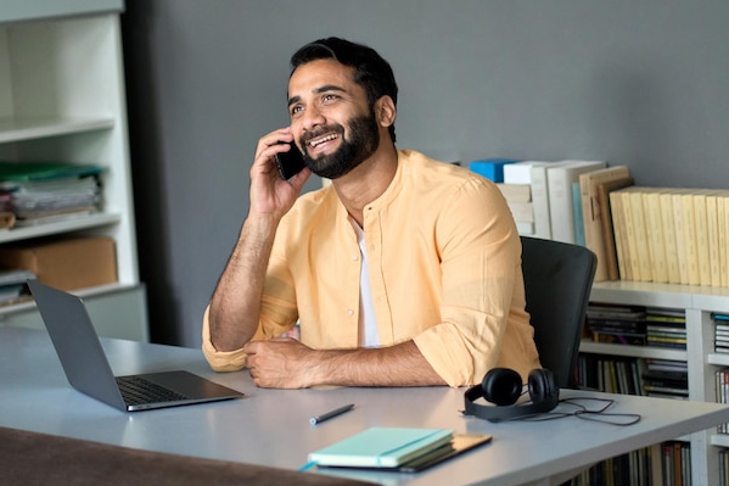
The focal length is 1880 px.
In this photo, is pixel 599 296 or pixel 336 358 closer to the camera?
pixel 336 358

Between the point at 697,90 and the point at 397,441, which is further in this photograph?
the point at 697,90

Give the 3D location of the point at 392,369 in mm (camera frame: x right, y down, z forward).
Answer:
(54, 246, 3656)

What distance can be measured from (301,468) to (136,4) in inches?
177

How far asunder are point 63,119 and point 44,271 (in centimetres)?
62

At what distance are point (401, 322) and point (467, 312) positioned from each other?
1.34 feet

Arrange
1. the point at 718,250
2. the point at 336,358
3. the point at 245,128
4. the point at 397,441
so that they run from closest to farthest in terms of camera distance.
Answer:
the point at 397,441, the point at 336,358, the point at 718,250, the point at 245,128

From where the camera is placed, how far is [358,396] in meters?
3.59

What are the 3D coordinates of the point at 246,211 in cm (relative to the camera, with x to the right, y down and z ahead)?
(-43, -12, 688)

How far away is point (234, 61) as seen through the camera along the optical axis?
680 cm

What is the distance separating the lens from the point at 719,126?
5271 mm

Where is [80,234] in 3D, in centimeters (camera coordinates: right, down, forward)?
(-109, -3, 720)

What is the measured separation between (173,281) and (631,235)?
252 centimetres

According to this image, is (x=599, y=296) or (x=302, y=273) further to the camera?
(x=599, y=296)

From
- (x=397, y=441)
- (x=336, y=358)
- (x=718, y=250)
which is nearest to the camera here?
(x=397, y=441)

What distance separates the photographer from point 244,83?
6.78 meters

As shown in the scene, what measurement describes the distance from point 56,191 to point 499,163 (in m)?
1.87

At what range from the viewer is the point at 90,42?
22.7ft

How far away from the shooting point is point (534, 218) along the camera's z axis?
5.53 metres

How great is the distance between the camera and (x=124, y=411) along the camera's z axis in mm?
3582

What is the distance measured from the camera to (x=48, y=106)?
7208 millimetres

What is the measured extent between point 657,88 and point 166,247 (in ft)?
8.40

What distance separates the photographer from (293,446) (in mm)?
3133
